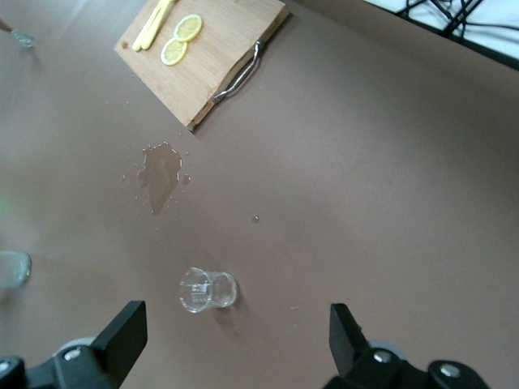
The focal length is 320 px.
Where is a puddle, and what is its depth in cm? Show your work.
Location: (163, 161)
Edges: (151, 210), (165, 142)
Span in the image = sqrt((165 - 151)^2 + (210 - 142)^2) = 69 px
Actual span: about 11.8 cm
Depth = focal length * actual span / span in the image = 320 * 11.8 / 69 = 54.7 cm
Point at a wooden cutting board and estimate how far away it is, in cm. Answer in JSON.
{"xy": [186, 85], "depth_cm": 52.1}
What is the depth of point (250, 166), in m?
0.443
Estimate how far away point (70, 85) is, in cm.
75.2
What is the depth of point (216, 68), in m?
0.497
